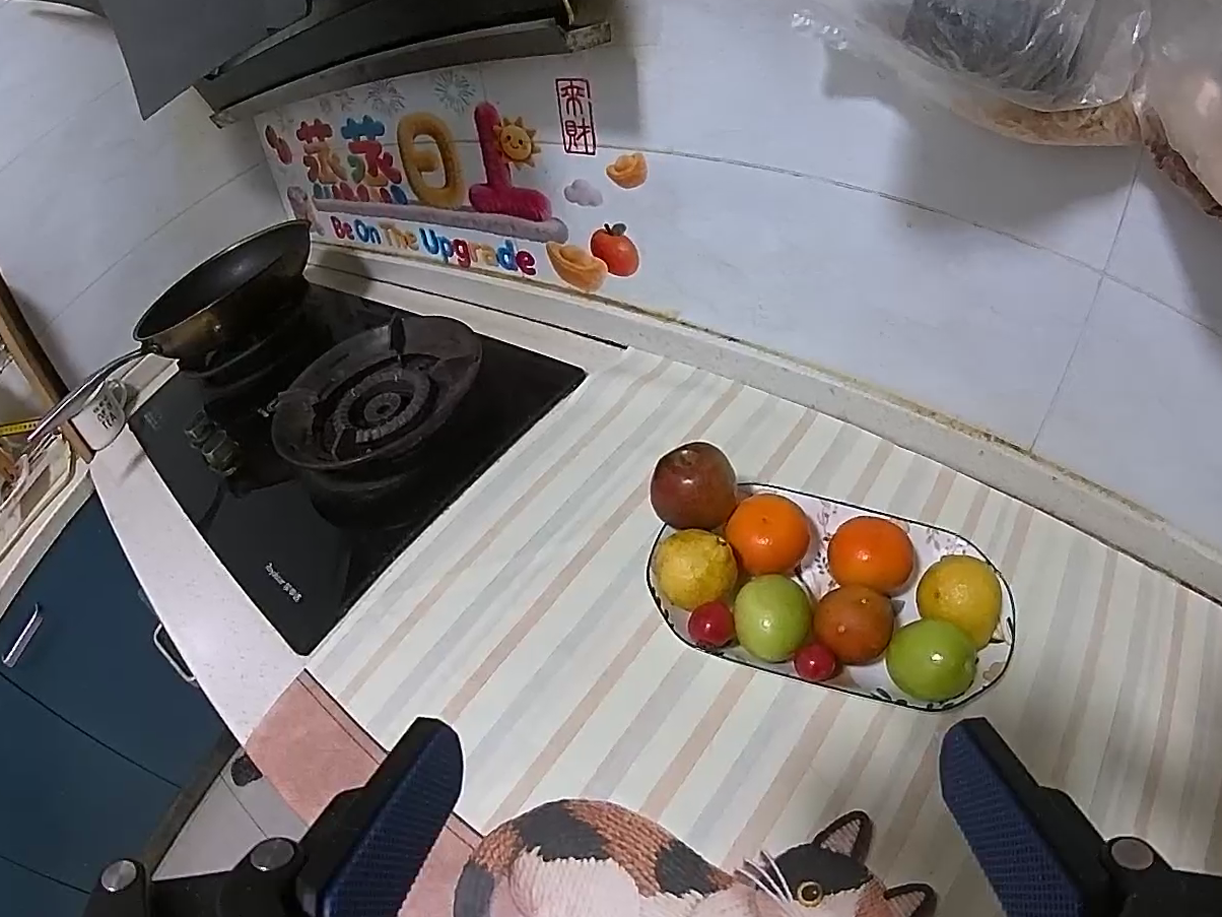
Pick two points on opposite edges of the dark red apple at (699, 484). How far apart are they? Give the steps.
Real span ≈ 6.1 cm
Edge pixels: (651, 483), (735, 486)
Apparent span = sqrt((735 - 651)^2 + (486 - 483)^2) = 84 px
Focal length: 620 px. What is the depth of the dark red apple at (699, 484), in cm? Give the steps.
Depth = focal length * real span / apparent span = 620 * 6.1 / 84 = 45.0 cm
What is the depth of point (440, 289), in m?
0.77
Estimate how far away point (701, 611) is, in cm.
41.1
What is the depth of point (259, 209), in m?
0.82
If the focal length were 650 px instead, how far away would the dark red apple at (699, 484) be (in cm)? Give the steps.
Depth = focal length * real span / apparent span = 650 * 6.1 / 84 = 47.2 cm
